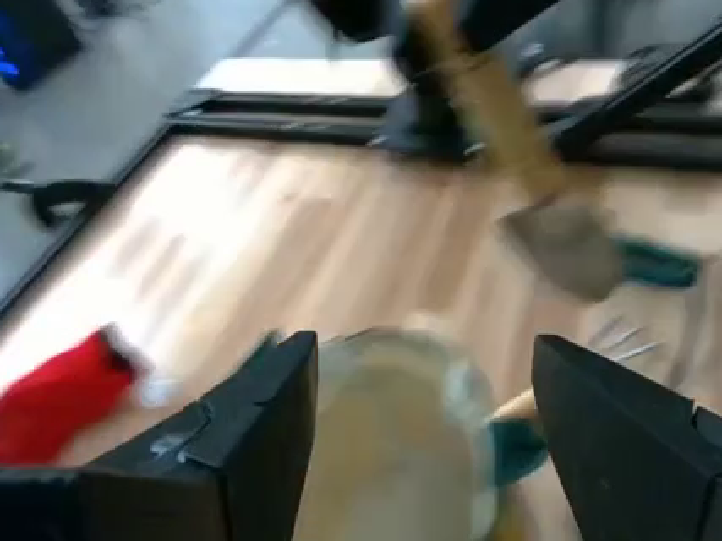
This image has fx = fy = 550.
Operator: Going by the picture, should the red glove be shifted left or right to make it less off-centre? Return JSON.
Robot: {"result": "right"}
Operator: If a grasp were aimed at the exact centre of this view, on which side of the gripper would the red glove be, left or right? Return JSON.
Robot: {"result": "left"}
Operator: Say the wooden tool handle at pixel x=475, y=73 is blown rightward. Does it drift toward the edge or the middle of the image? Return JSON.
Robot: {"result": "the edge"}
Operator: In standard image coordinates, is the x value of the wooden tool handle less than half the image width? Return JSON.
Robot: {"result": "no"}
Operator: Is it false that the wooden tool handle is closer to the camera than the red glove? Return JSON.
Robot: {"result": "no"}
